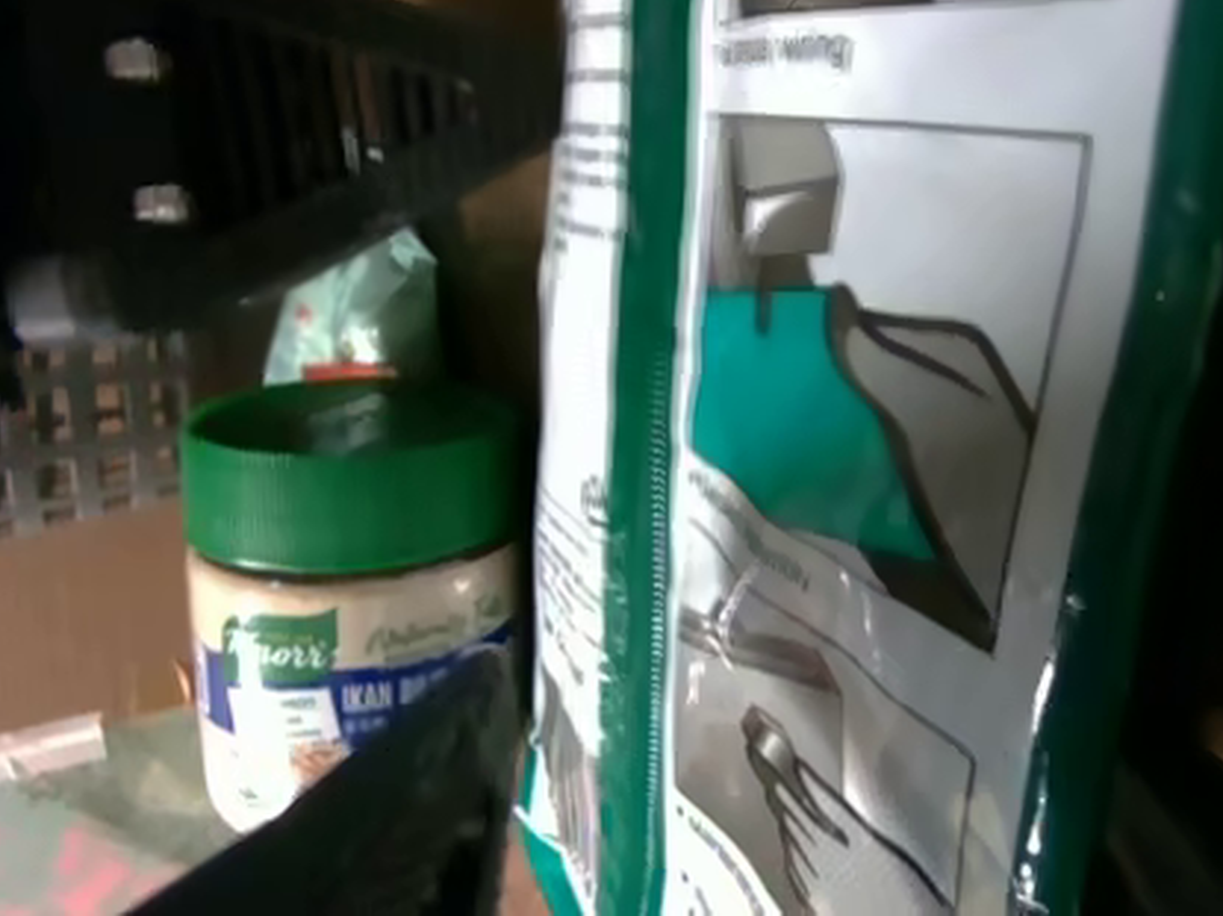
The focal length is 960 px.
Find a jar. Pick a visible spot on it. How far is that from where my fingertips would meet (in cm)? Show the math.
Where the fingertips would meet: at (755, 732), depth ≈ 9.5 cm
Jar: at (349, 478), depth ≈ 17.7 cm
Forward = object depth − fingertip depth = 17.7 − 9.5 = 8.2 cm
Right of the fingertips ≈ -7.6 cm
Down from the fingertips ≈ -1.7 cm
Total distance = √(forward² + right² + down²) = √(8.2² + (-7.6)² + (-1.7)²) = 11.3 cm
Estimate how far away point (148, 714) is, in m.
0.81
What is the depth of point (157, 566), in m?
0.79
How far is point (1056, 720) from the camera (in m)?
0.07
